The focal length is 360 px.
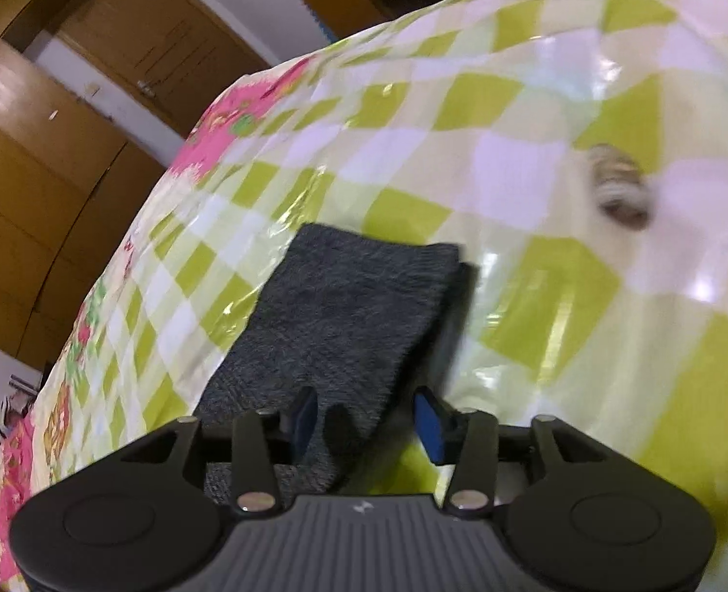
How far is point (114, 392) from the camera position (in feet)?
1.314

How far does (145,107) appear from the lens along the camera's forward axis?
1.980 m

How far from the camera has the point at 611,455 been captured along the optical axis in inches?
2.39

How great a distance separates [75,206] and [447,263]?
2.366 metres

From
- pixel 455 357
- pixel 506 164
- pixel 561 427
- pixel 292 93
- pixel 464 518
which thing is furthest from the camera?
pixel 292 93

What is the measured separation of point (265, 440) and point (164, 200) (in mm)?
756

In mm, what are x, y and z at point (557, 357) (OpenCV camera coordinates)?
(72, 22, 119)

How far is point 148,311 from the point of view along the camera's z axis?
39.0 centimetres

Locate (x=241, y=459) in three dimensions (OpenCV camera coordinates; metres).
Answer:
(-0.026, 0.035, 0.068)

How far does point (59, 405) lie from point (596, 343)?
1130mm

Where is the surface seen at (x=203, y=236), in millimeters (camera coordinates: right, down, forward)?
(-185, -69, 381)

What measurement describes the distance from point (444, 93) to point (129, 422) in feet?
1.473

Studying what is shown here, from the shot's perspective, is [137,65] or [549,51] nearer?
[549,51]

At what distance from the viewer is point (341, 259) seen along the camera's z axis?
0.193m

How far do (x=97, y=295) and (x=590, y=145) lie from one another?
1106 mm

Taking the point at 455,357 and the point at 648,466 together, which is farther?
the point at 455,357

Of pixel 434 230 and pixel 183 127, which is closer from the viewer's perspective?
pixel 434 230

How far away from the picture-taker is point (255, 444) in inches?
2.91

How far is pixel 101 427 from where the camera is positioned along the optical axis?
39.1cm

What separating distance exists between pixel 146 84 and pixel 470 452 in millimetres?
2889

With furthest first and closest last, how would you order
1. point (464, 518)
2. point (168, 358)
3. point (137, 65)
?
point (137, 65), point (168, 358), point (464, 518)

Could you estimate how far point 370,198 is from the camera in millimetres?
238

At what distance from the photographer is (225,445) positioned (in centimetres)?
8.2
